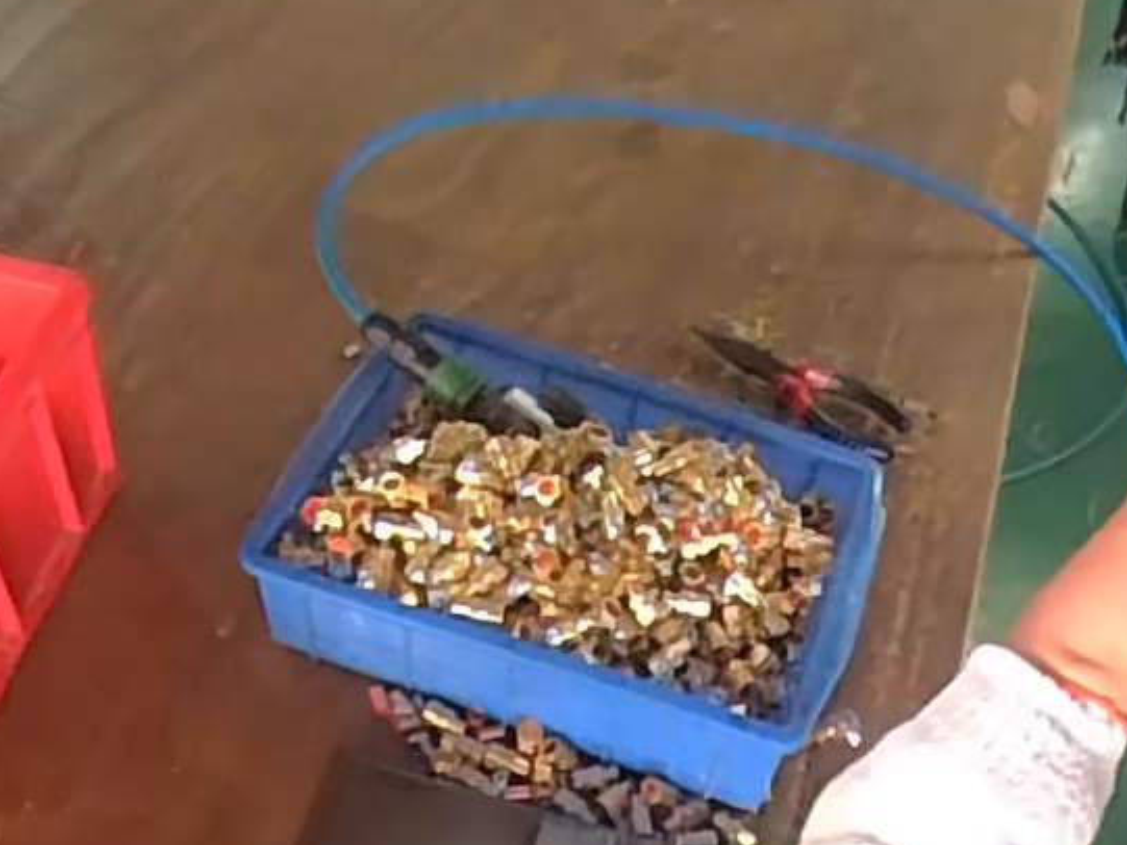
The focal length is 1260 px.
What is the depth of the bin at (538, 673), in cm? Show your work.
Edge pixels: (295, 451), (854, 649)
True span ≈ 31.8 cm
Apparent span = √((854 - 295)² + (649 - 451)²) = 593 px
Depth = focal length × true span / apparent span = 1260 × 31.8 / 593 = 67.6 cm
